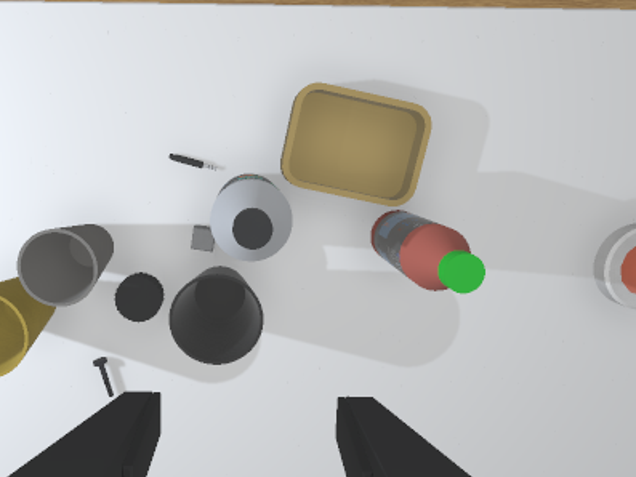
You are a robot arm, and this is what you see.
what depth is the cup at (217, 317) at -> 55.5 cm
Roughly how much farther back than the bottle at (250, 220) is the tray at (354, 144)? -> 15.7 cm
How much distance separates the camera from the block at (202, 239)? -> 52.1 cm
If I drew a straight line from the bottle at (250, 220) to the cup at (217, 317), how long would it be? -> 20.0 cm
Estimate the distance from the camera to the plug at (189, 162). -> 52.2 cm
How far does the camera sit from the cap at (140, 296)? -> 52.3 cm
The surface at (10, 274) — depth? -> 52.0 cm
